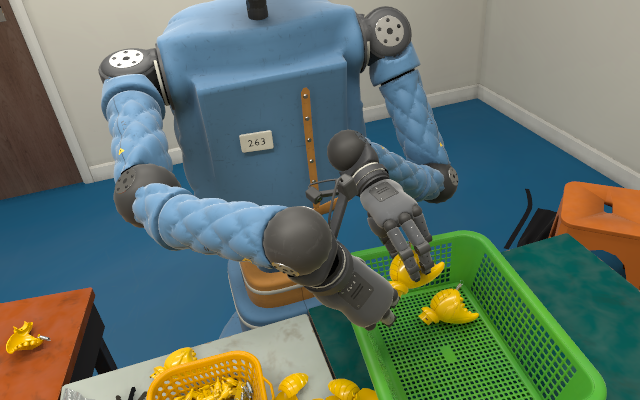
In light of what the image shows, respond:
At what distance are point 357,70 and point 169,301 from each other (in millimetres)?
1388

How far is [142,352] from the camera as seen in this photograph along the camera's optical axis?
1802mm

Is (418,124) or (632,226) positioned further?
(632,226)

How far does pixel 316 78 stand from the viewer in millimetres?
951

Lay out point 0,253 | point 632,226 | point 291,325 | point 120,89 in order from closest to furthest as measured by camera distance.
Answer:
point 120,89 → point 291,325 → point 632,226 → point 0,253

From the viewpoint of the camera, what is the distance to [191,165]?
3.352 ft

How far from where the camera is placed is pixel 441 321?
35.32 inches

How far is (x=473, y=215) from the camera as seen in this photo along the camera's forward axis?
2.31 meters

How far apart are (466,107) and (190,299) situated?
7.325 feet

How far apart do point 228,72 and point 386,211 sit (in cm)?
41.4

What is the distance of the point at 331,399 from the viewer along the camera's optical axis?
775 millimetres

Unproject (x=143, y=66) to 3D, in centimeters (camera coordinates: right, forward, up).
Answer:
(-31.5, 88.3, 23.8)

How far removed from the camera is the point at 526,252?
103.1cm

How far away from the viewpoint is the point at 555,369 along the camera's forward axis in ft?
2.39

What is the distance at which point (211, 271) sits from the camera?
2143 millimetres

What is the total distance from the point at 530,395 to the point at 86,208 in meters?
2.49

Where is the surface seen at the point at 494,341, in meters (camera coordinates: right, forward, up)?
(0.299, 0.849, -0.242)

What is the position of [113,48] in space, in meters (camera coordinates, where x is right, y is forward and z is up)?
(-1.076, 2.582, 0.789)

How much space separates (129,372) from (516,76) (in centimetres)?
281.1

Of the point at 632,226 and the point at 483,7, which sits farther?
the point at 483,7

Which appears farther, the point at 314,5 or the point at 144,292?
the point at 144,292

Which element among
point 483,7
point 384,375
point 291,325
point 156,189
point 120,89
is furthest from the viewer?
point 483,7

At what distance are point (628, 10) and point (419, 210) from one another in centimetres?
205.0
